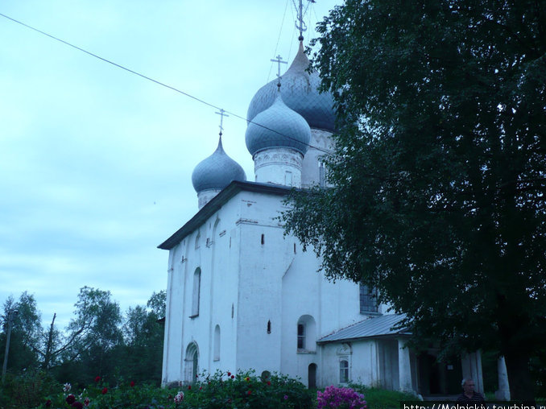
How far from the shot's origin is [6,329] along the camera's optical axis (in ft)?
132

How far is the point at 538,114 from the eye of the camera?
24.5 feet

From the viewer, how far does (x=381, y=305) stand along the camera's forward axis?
21.3 metres

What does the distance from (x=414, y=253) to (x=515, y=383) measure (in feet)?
8.83

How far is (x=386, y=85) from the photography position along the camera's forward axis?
871cm

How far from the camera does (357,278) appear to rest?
32.6 ft

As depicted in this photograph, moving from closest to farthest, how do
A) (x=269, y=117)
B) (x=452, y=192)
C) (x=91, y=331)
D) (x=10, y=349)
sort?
(x=452, y=192)
(x=269, y=117)
(x=10, y=349)
(x=91, y=331)

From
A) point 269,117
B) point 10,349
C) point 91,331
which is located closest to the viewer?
point 269,117

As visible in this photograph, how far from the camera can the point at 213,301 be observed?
71.1ft

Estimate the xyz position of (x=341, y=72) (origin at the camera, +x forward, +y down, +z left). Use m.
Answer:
(9.13, -2.25, -1.15)

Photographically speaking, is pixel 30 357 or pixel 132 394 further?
pixel 30 357

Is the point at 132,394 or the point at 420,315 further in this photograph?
the point at 420,315

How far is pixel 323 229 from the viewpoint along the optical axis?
10.4m

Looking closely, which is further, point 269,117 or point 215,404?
point 269,117

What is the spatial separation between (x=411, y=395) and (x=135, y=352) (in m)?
31.1

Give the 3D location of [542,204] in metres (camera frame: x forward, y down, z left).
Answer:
(8.61, -0.01, -4.31)

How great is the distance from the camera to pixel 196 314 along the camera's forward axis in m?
23.9

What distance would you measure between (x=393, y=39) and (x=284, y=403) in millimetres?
6220

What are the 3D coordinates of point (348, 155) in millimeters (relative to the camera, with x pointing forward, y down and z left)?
(9573, -866, -1339)

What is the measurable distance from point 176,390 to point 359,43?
20.5 ft

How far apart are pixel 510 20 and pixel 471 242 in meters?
3.40

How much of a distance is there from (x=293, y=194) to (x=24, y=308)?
1756 inches

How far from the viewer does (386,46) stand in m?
8.46
